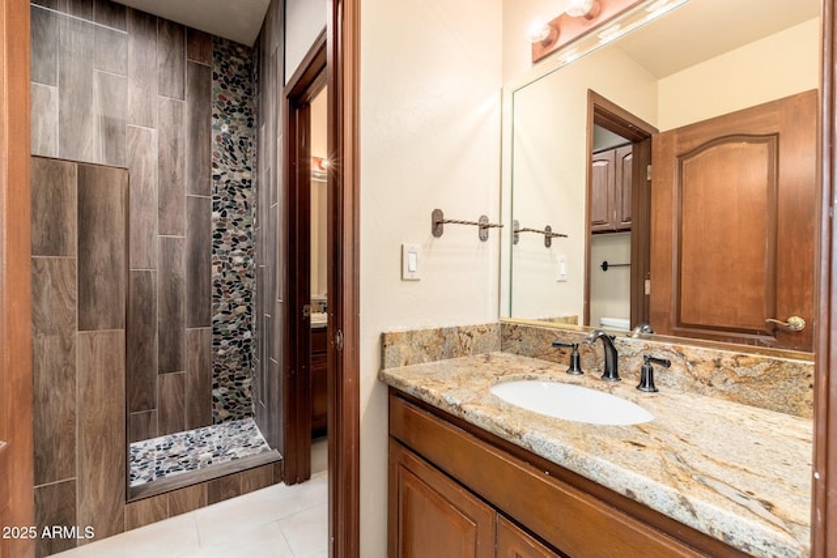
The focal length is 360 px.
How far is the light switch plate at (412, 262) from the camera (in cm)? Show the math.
Edge pixels: (411, 244), (411, 280)
True size ≈ 12.8 cm
Size in the image = 280 - 244 = 36 px
Distance = focal length · true size / size in the image = 360 · 12.8 / 36 = 128.0 cm
